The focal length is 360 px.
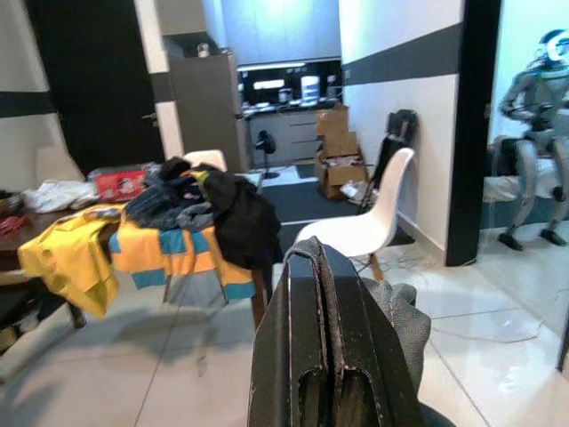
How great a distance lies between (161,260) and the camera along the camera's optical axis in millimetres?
970

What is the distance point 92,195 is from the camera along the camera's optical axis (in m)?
1.256

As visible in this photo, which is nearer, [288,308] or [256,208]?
[288,308]

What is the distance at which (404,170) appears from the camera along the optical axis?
1.239 meters

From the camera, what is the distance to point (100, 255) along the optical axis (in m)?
0.970

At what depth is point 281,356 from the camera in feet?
0.227

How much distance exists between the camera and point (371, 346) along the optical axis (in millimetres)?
70

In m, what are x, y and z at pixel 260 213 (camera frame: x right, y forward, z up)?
(-0.064, 1.008, -0.007)

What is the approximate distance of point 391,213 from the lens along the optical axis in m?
1.282

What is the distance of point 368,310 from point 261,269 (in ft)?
3.053

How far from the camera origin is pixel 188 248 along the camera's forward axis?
3.161ft

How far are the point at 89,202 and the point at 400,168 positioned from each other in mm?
1095

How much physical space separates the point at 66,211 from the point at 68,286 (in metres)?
0.341

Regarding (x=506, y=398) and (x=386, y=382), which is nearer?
(x=386, y=382)

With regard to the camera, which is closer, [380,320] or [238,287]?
[380,320]

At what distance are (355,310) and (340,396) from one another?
17 mm

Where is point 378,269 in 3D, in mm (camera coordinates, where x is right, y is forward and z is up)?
(372, 1404, -232)

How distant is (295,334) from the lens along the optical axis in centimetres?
7.2

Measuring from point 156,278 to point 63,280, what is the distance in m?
0.251

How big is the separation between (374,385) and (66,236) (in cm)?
109.0

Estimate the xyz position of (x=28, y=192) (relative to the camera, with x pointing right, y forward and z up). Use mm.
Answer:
(-869, 1228, 62)
